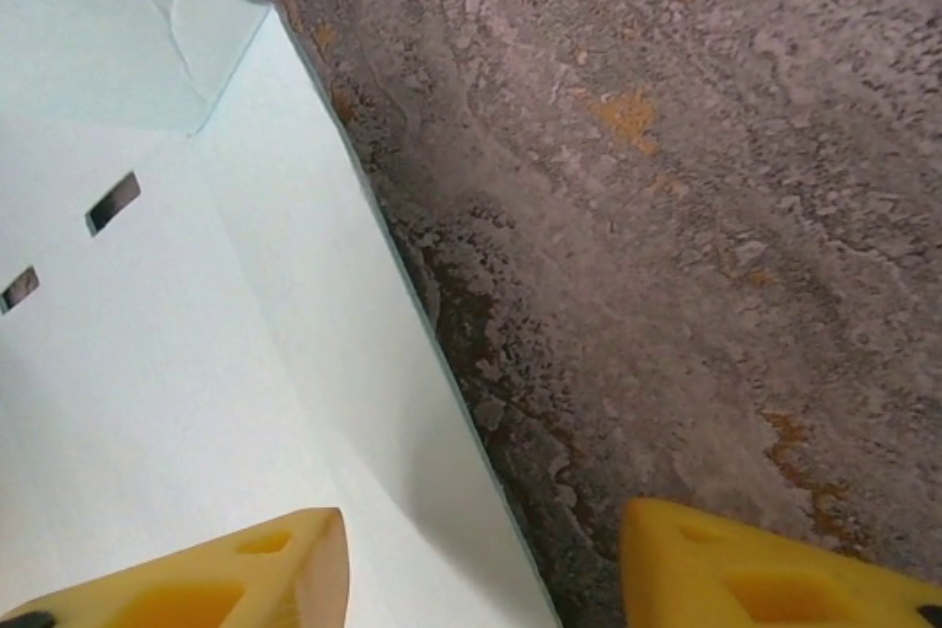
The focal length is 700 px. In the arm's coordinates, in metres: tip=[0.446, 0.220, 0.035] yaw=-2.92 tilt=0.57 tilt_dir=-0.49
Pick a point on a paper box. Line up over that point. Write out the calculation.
Paper box: at (196, 357)
Going straight down, the gripper lands at: (531, 490)
Gap right in the picture: about -0.069 m
Gap up in the picture: about 0.017 m
Picture right, in the arm's axes = (cos(yaw), sin(yaw)) = (cos(-2.92), sin(-2.92)) = (-0.976, -0.220)
Picture up, in the arm's axes = (-sin(yaw), cos(yaw)) = (0.220, -0.976)
Move = gap right * picture right + gap up * picture up = -0.069 * (-0.976, -0.220) + 0.017 * (0.220, -0.976) = (0.071, -0.001) m
Goal = tip + move = (0.446, 0.220) + (0.071, -0.001) = (0.517, 0.219) m
Distance to move = sqrt(0.071^2 + (-0.001)^2) = 0.071 m
Already lined up (within 0.02 m)? 0.071 >= 0.02, so no
